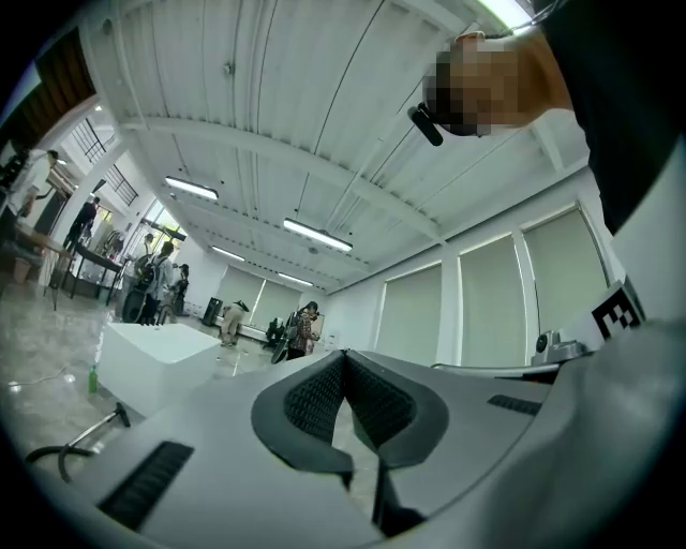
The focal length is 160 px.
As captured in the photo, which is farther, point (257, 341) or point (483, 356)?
point (257, 341)

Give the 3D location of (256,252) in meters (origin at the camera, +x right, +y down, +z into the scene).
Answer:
(-2.682, -0.641, 4.655)

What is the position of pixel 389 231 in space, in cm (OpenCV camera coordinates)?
(76.8, -69.6, 257.0)

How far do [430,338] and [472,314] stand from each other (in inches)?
28.27

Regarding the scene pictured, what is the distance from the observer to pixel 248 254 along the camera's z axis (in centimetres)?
457.5

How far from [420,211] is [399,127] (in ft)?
3.817

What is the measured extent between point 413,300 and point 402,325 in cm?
48.5

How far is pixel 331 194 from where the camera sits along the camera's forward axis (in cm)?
213.6

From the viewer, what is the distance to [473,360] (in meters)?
1.467

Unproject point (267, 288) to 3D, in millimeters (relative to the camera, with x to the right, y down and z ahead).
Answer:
(-2573, 541, 5191)

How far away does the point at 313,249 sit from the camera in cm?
305.1

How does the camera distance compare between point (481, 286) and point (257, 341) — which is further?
point (257, 341)

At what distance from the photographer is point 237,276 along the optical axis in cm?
495.4

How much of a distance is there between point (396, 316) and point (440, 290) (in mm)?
1012

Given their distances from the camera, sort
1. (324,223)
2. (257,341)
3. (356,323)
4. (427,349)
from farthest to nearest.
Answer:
(257,341)
(356,323)
(324,223)
(427,349)

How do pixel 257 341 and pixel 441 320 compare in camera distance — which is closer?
pixel 441 320

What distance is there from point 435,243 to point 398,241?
2.161 ft

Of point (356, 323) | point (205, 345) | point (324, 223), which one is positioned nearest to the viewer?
point (205, 345)

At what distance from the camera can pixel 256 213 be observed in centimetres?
291.6

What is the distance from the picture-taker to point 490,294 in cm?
156.6

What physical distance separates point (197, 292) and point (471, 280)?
734.7cm

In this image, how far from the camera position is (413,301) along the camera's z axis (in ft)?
8.926

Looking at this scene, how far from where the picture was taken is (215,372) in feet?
6.478
